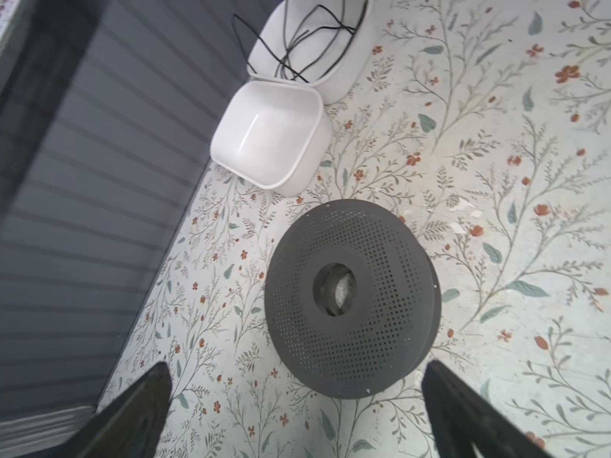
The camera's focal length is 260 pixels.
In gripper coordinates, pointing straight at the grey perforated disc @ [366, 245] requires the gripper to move down.
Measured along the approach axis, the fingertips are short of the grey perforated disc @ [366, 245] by 17.9 cm.
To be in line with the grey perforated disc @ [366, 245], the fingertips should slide 7.8 cm right.
